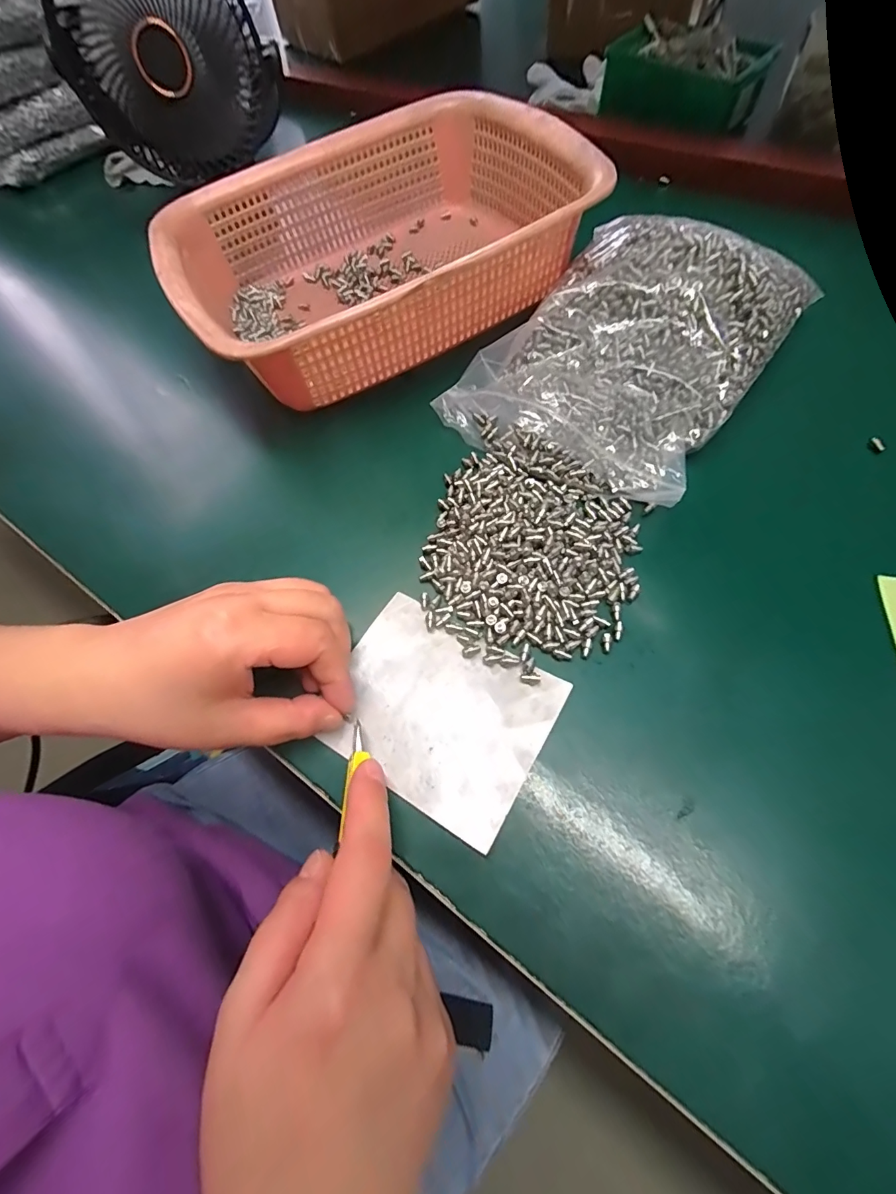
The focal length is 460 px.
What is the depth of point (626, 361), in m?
0.28
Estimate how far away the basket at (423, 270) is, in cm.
34.3
